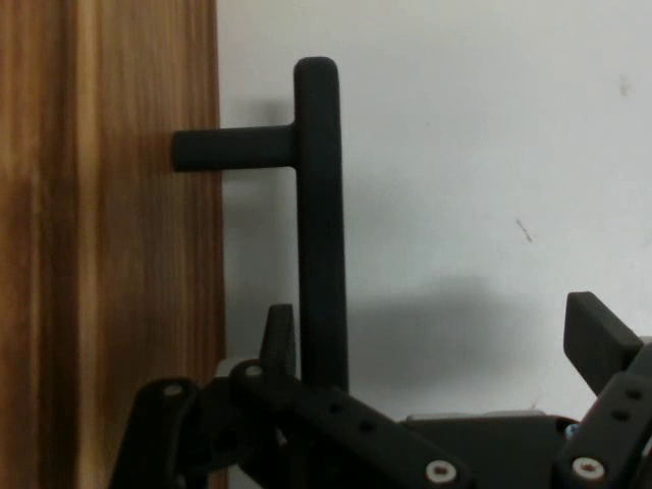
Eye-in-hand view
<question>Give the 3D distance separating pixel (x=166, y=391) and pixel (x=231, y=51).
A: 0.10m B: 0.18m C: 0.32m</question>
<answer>B</answer>
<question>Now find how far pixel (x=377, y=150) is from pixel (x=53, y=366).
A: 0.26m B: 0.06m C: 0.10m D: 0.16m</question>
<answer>D</answer>
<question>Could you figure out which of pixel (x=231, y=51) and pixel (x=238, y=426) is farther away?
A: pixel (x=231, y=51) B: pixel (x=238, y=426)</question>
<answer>A</answer>
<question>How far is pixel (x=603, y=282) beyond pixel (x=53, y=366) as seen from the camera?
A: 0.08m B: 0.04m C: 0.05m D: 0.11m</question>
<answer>D</answer>
